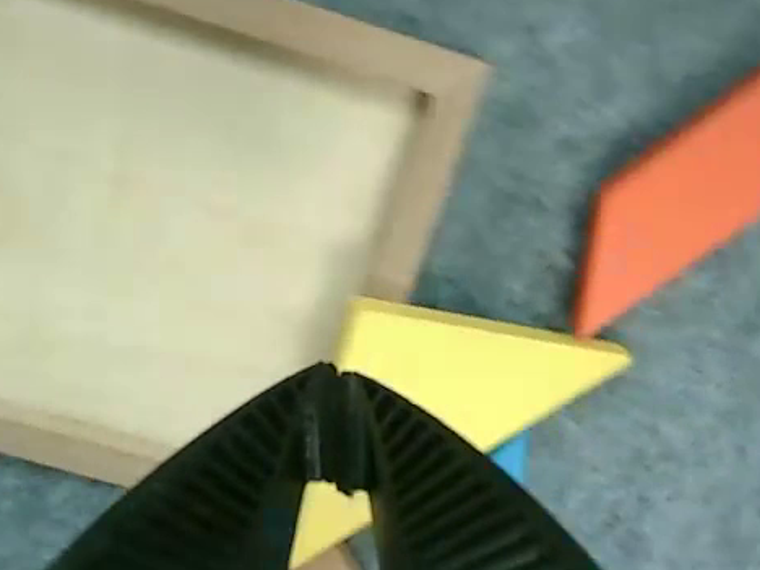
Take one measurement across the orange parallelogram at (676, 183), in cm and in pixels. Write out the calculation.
Physical size ≈ 2.8 cm
Edges: (650, 146), (722, 246)
Apparent size = sqrt((722 - 650)^2 + (246 - 146)^2) = 123 px
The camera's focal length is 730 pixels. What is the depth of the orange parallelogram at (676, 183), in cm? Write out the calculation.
Depth = focal length * physical size / apparent size = 730 * 2.8 / 123 = 16.6 cm
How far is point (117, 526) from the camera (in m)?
0.085
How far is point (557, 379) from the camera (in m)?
0.168
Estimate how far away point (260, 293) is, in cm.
17.4
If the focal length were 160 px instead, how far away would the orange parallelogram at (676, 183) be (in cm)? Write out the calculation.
Depth = focal length * physical size / apparent size = 160 * 2.8 / 123 = 3.6 cm
